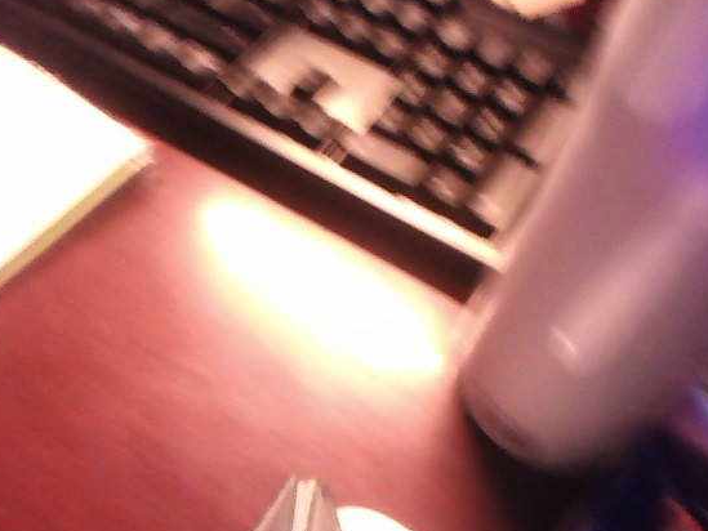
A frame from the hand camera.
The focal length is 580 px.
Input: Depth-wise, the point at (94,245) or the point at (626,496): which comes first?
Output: point at (626,496)
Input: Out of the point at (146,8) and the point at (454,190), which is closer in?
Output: point at (454,190)
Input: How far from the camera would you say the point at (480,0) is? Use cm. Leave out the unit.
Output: 28.3
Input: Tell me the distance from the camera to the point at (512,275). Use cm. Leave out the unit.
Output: 14.8
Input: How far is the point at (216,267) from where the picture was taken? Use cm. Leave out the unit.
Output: 22.3
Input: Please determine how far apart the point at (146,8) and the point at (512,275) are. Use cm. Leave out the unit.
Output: 22.8
